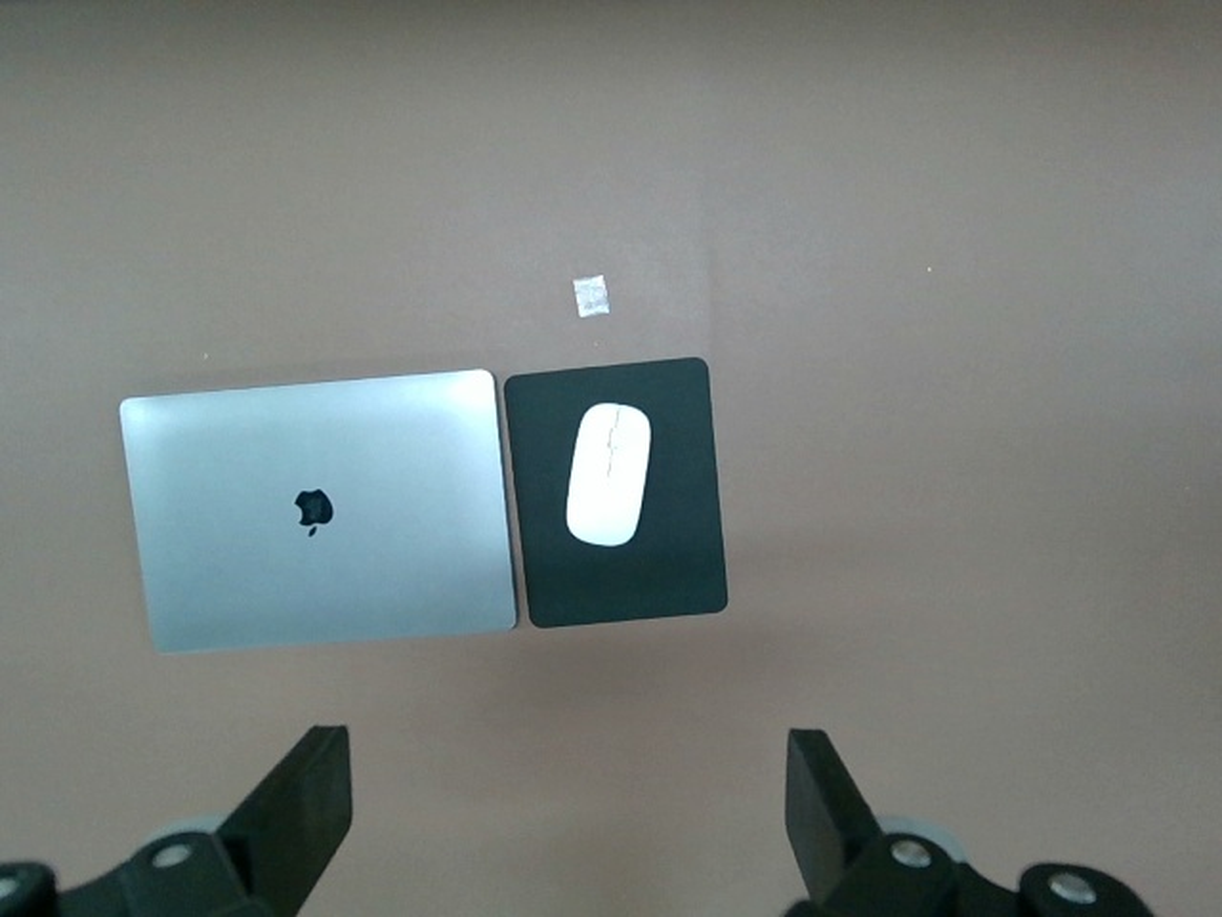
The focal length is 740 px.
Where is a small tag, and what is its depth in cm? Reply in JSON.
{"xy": [594, 295], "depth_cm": 57.7}
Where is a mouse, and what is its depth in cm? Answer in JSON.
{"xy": [611, 476], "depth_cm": 58.7}
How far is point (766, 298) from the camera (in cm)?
57.5
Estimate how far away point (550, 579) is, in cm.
60.2
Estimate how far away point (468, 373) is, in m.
0.578
